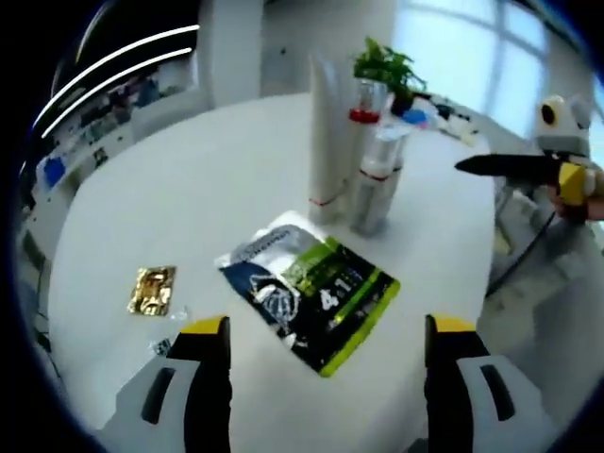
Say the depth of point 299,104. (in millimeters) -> About 772 millimeters.
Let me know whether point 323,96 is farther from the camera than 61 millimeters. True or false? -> True.
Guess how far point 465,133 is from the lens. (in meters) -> About 0.762 meters.
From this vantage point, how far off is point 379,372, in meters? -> About 0.132 meters.
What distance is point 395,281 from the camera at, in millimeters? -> About 192 millimeters.
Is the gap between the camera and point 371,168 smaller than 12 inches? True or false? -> True.
